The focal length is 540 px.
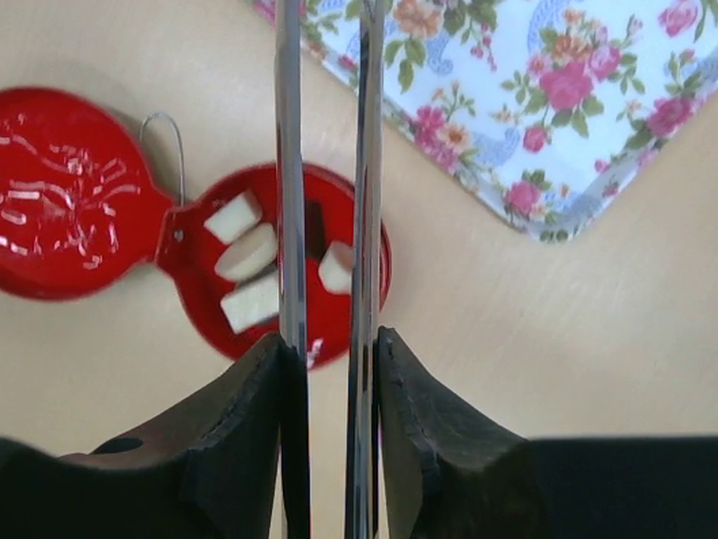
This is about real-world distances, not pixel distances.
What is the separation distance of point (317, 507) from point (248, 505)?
10.30 inches

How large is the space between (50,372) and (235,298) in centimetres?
14.4

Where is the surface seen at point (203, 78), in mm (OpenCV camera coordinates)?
(-86, -105, 295)

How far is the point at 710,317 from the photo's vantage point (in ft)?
0.944

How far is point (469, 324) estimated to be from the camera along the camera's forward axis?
11.84 inches

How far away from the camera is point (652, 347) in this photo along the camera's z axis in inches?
11.53

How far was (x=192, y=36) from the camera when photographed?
29.2 centimetres

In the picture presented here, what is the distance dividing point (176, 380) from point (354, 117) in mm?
186

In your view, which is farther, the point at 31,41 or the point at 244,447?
the point at 31,41

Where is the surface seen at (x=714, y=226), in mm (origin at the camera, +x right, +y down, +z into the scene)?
(186, -22, 281)

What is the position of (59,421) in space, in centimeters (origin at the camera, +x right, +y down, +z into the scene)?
(-18.8, 9.5, 33.1)

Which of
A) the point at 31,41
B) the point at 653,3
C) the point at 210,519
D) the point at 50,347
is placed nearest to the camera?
the point at 210,519

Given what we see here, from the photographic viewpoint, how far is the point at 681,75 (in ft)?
0.887

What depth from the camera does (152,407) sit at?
32.5cm

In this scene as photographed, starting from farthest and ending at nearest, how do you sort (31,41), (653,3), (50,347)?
(50,347) → (31,41) → (653,3)

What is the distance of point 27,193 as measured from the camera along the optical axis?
0.284 metres

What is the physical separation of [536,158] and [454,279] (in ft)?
0.252

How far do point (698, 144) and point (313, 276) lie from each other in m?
0.211

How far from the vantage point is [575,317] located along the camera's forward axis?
0.967 ft

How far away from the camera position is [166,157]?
0.303 metres

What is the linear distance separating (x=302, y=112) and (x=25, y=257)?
17.1cm

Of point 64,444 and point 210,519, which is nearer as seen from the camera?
point 210,519
